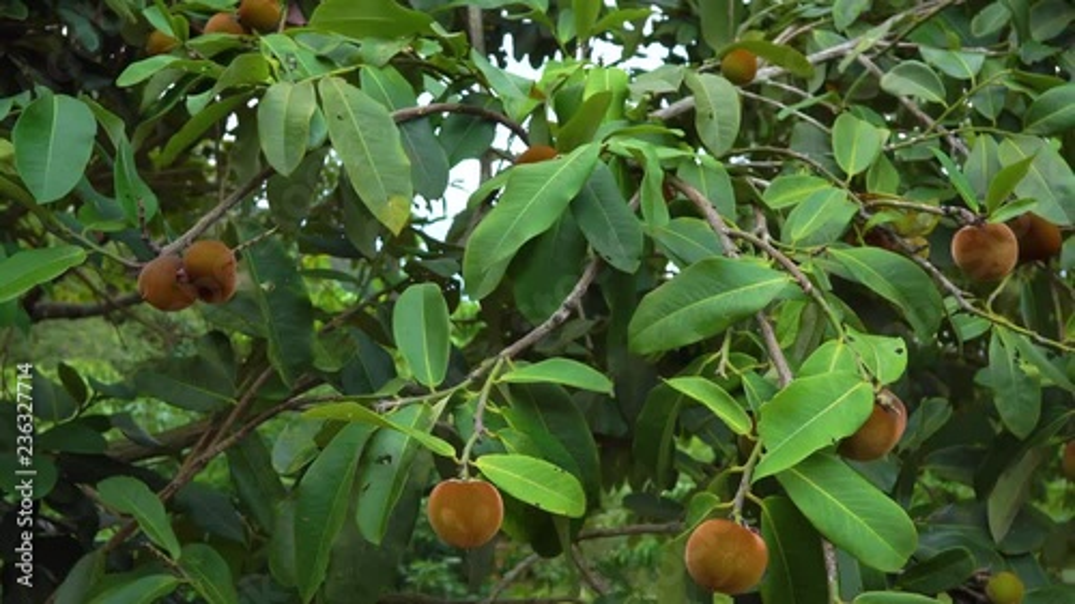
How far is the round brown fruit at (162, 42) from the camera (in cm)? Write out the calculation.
Edge pixels: (146, 43), (178, 43)
Real size ≈ 3.4 cm
Apparent size = 178 - 146 = 32 px
Focal length ≈ 1560 px
Distance from the camera = focal length * real size / apparent size = 1560 * 3.4 / 32 = 165.8 cm
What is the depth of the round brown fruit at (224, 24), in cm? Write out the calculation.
Edge pixels: (202, 31), (245, 31)
Real size ≈ 4.1 cm
Apparent size = 245 - 202 = 43 px
Distance from the camera = focal length * real size / apparent size = 1560 * 4.1 / 43 = 148.7 cm
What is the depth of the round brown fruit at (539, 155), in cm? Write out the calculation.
Edge pixels: (515, 160), (558, 152)
Real size ≈ 3.6 cm
Apparent size = sqrt((558 - 515)^2 + (160 - 152)^2) = 44 px
Distance from the camera = focal length * real size / apparent size = 1560 * 3.6 / 44 = 127.6 cm
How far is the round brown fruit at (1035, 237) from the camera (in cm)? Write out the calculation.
Edge pixels: (1011, 229), (1061, 229)
Real size ≈ 4.8 cm
Apparent size = 1061 - 1011 = 50 px
Distance from the camera = focal length * real size / apparent size = 1560 * 4.8 / 50 = 149.8 cm
